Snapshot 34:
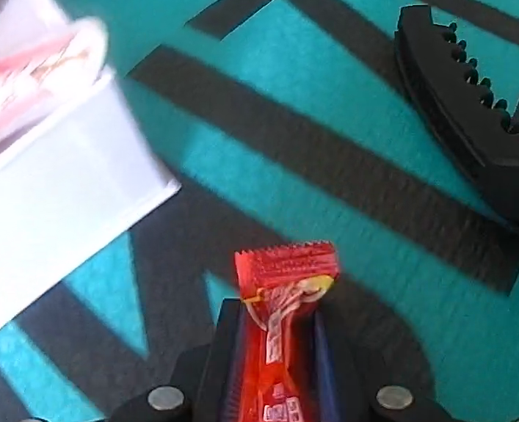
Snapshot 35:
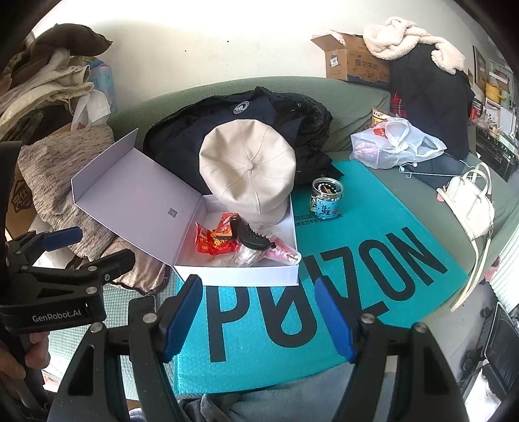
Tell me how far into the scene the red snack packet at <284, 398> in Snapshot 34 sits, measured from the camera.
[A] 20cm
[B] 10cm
[B] 10cm

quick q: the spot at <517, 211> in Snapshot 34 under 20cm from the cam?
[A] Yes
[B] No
[A] Yes

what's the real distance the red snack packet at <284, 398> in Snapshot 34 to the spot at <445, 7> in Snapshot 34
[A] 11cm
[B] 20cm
[B] 20cm

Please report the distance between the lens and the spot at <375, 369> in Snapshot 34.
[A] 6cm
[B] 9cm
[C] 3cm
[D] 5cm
[B] 9cm

